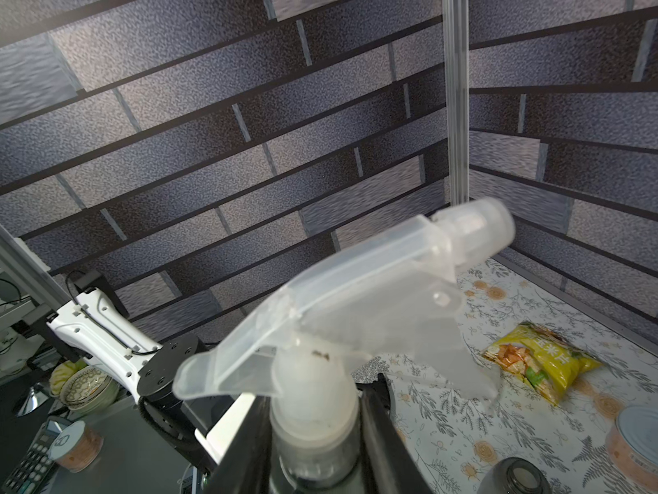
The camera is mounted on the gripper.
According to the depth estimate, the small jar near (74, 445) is 56.1 cm from the camera.
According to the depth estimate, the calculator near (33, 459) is 60.2 cm from the camera.
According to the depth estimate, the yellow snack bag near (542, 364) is 49.5 cm from the camera.
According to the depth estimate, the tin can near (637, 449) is 36.7 cm from the camera.
